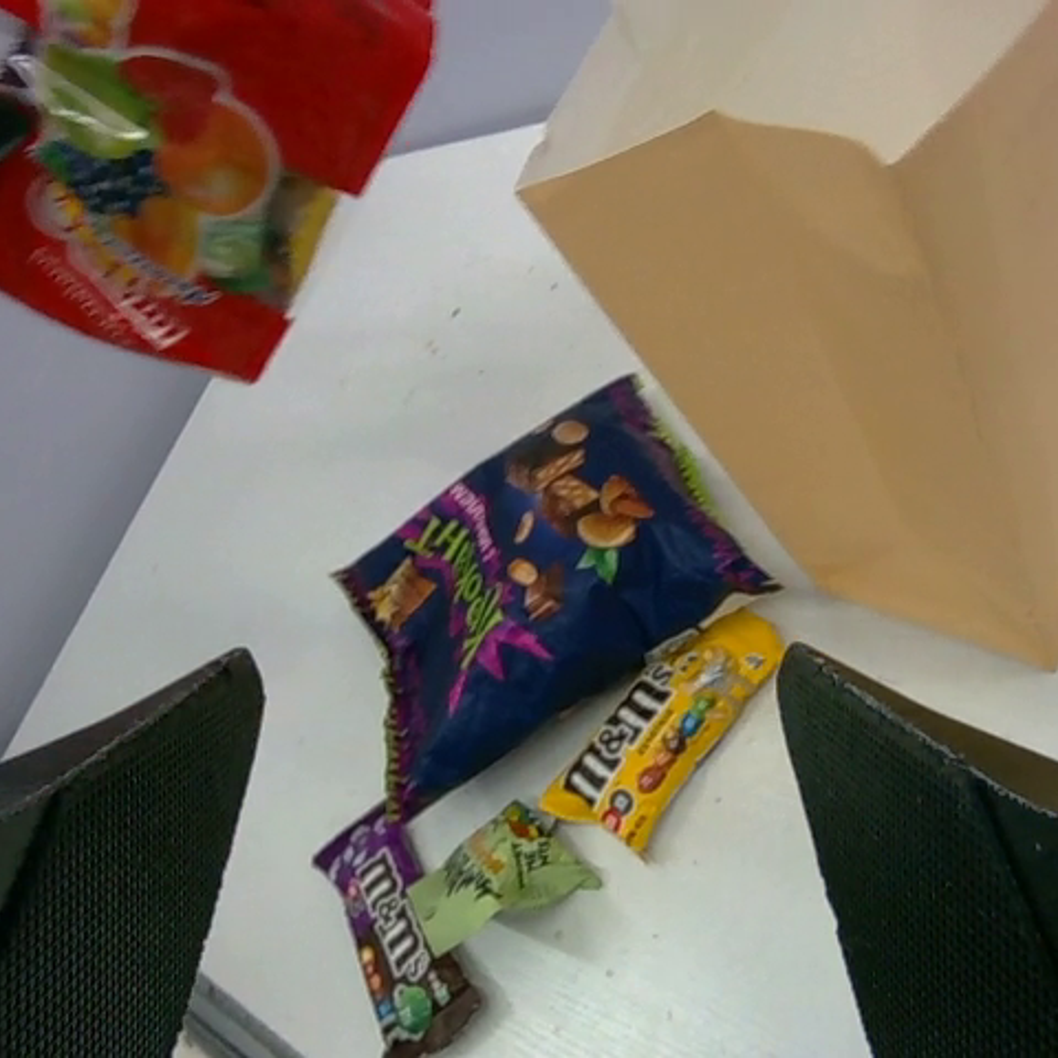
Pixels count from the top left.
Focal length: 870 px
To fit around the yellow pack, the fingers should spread 48 mm.
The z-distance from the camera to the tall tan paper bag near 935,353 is 204 mm.
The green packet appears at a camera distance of 402 mm.
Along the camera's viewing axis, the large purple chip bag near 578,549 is 419 mm out.
